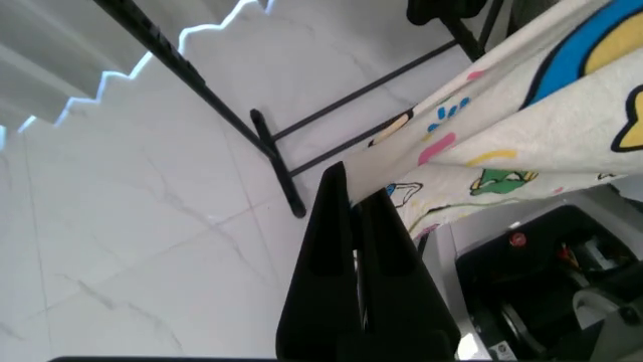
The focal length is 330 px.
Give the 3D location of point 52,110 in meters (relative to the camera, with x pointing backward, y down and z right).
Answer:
(-1.267, -0.287, -1.043)

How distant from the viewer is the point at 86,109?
128.5 cm

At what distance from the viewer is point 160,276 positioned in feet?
3.440

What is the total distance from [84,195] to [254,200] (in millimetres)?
662

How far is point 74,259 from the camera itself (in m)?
1.121

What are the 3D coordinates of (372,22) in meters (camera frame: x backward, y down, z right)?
(-1.144, -0.566, 0.191)

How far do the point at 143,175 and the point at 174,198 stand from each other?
16.3 cm

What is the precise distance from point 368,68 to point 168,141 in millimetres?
755

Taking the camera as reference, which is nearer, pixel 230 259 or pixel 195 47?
pixel 230 259

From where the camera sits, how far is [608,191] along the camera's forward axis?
641 millimetres

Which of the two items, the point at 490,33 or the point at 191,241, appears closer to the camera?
the point at 490,33

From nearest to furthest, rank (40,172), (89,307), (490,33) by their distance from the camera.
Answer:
(490,33), (89,307), (40,172)

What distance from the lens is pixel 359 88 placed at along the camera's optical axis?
1.089m

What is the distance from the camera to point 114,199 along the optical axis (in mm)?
1159

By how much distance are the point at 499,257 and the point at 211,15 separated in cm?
123.1

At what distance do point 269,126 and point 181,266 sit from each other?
21.44 inches

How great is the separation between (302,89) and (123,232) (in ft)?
2.601

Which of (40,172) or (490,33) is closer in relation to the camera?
(490,33)

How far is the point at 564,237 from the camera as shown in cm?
63.6

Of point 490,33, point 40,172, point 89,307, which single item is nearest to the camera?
point 490,33

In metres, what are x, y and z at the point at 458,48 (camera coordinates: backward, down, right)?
(-1.062, -0.441, 0.462)

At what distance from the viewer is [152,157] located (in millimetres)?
1175

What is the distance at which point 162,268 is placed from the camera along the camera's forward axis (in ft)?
3.457
